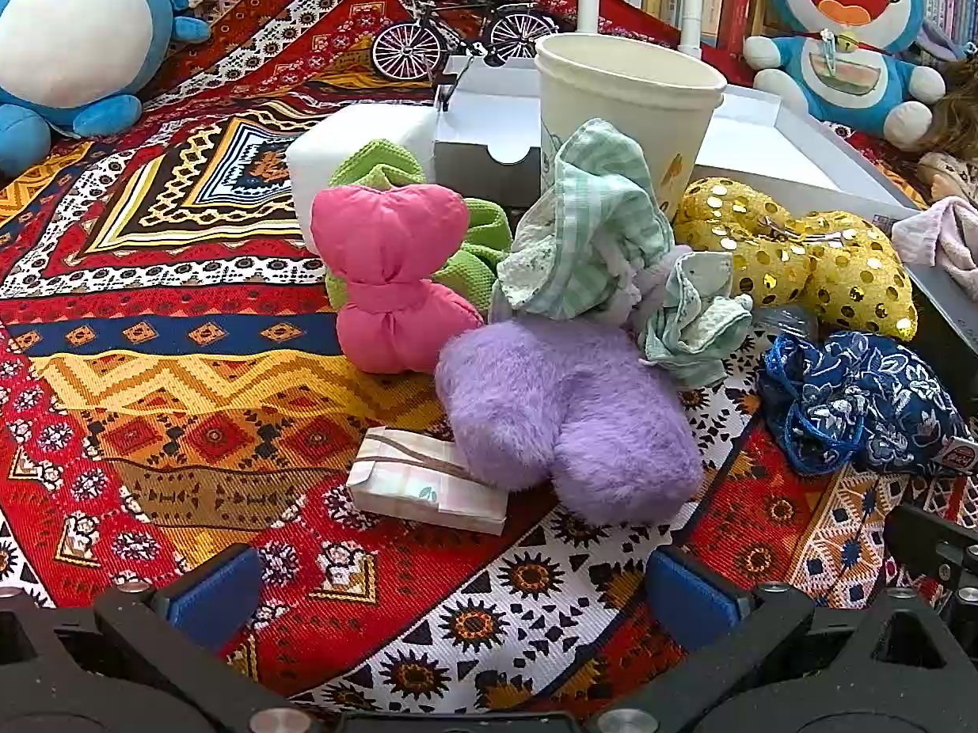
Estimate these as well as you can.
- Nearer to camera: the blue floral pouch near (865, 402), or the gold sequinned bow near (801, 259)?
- the blue floral pouch
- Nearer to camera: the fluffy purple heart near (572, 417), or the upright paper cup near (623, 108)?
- the fluffy purple heart
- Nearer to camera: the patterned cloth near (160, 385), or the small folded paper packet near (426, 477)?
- the small folded paper packet
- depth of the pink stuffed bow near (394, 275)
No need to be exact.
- 17 centimeters
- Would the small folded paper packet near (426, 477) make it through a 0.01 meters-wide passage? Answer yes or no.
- no
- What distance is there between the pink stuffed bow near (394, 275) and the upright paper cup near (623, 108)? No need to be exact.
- 10 centimeters
